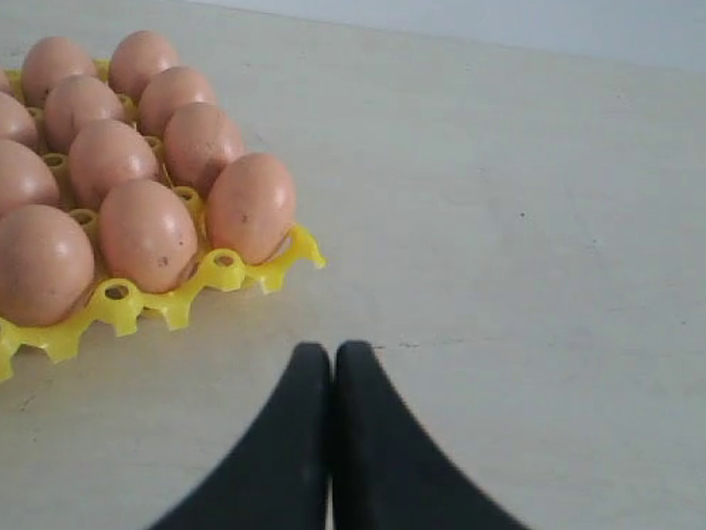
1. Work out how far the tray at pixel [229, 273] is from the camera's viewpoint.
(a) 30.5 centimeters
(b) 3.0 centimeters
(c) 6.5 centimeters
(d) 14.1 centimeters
(a) 30.5 centimeters
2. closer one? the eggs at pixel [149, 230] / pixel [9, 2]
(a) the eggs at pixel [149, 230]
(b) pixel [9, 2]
(a) the eggs at pixel [149, 230]
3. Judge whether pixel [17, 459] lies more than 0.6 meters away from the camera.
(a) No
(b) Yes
(a) No
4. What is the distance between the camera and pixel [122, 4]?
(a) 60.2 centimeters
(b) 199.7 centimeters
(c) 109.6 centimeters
(a) 60.2 centimeters
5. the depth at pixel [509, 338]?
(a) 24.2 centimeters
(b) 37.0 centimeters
(b) 37.0 centimeters
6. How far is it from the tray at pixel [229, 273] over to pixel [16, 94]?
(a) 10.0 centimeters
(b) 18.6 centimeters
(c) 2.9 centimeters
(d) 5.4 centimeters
(b) 18.6 centimeters
